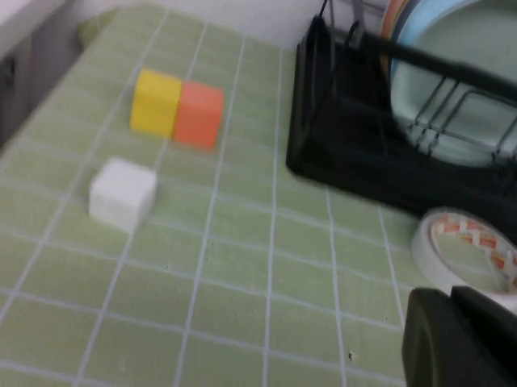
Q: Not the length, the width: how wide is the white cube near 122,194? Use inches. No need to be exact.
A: 2
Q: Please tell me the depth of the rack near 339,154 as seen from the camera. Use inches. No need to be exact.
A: 17
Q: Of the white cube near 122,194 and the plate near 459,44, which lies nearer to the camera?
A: white cube
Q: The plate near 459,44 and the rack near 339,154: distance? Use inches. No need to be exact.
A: 7
